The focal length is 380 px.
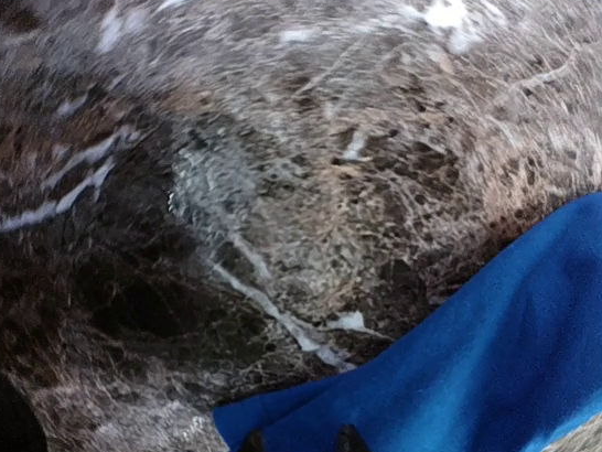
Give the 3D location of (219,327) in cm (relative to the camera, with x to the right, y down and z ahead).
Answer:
(-2.6, 3.3, 11.7)

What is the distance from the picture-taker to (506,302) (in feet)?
0.388

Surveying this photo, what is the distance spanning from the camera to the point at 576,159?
0.388ft

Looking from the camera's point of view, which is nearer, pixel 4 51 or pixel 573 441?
pixel 4 51

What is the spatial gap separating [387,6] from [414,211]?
0.228 ft

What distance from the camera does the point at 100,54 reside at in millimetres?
107

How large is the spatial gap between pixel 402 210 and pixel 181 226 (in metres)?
0.069

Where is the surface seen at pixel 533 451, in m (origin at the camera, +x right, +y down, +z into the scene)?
(0.087, 0.082, 0.104)

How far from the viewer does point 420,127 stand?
0.376ft

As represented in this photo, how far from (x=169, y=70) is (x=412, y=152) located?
0.268 feet

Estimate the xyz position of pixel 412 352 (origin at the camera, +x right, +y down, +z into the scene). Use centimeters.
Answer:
(3.7, 4.1, 11.5)

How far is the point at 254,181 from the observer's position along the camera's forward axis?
4.47 inches

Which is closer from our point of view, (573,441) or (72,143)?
(72,143)

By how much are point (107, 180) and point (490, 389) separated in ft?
0.495

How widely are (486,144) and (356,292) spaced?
0.218 ft

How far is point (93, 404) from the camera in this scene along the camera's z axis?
118 mm

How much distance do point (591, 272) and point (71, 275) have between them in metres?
0.187

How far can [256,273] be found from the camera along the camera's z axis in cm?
11.6

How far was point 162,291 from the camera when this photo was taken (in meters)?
0.115

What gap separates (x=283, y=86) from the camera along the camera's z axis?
0.111 metres
